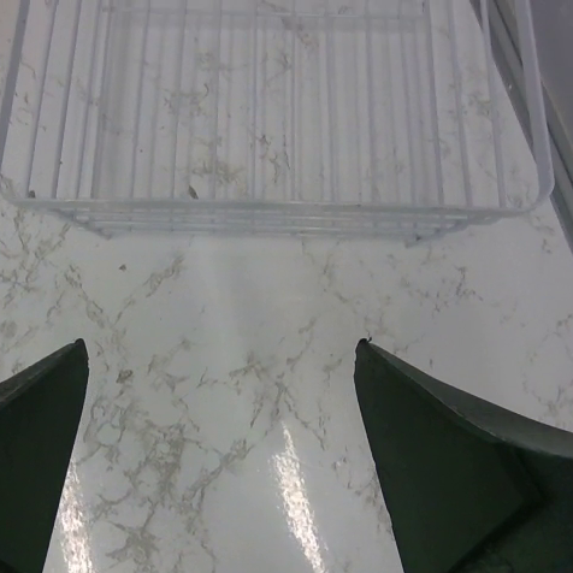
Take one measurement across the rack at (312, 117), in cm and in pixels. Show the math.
Physical span ≈ 41.6 cm
Edges: (0, 120), (544, 120)
Span in pixels = 544 - 0 = 544 px
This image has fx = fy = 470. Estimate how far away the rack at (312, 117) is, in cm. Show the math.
Depth = focal length · physical span / span in pixels = 470 · 41.6 / 544 = 35.9 cm
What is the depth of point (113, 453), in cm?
33.1
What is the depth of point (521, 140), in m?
0.38
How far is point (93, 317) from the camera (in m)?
0.35
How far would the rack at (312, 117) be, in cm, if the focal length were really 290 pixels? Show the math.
Depth = focal length · physical span / span in pixels = 290 · 41.6 / 544 = 22.2 cm
